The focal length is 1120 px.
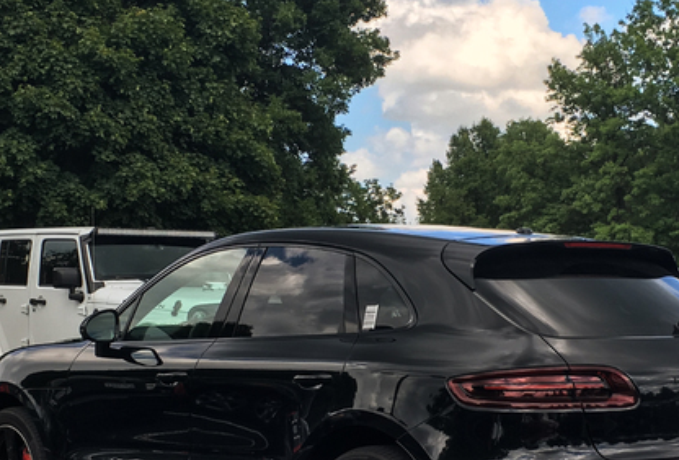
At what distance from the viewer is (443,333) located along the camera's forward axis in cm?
427

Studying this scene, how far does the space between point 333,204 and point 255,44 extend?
703cm

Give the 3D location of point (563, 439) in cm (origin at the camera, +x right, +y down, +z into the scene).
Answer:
(79, 74, 389)

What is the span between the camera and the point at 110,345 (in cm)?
570

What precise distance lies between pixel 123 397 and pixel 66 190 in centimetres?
1855

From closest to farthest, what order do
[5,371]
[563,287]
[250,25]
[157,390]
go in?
1. [563,287]
2. [157,390]
3. [5,371]
4. [250,25]

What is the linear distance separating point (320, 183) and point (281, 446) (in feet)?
100

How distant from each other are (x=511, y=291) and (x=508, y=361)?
0.40m

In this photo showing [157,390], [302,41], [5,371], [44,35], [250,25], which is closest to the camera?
[157,390]

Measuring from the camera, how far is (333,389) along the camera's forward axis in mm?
4444

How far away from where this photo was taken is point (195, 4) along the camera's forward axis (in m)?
27.4

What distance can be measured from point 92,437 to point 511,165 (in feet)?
157

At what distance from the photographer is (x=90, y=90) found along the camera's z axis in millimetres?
23983

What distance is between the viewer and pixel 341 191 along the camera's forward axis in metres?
36.1

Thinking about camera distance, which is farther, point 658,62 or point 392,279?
point 658,62

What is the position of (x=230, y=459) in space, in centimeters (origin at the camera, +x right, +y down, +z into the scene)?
(-47, 100, 486)

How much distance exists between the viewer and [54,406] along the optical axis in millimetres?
5950

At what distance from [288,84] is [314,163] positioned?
8.94ft

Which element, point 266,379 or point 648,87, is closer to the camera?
point 266,379

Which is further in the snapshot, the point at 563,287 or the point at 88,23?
the point at 88,23

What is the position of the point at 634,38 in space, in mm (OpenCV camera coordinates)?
(11408, -7422, 43377)

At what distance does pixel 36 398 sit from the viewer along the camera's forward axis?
239 inches

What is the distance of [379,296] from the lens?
4.63 m
